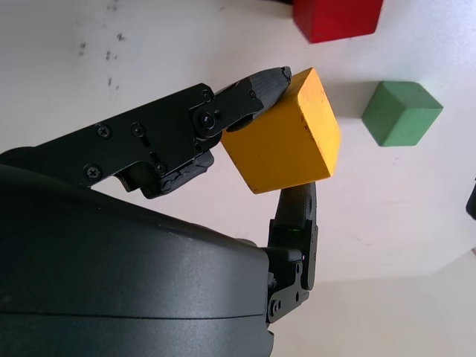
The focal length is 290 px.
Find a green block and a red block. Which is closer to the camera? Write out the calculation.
Green block: pixel (402, 111), depth: about 25.8 cm
Red block: pixel (324, 20), depth: about 18.5 cm
Depths: 18.5 < 25.8
Answer: red block
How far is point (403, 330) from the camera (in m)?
0.705
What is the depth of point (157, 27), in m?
0.217
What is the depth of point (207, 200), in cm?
35.3
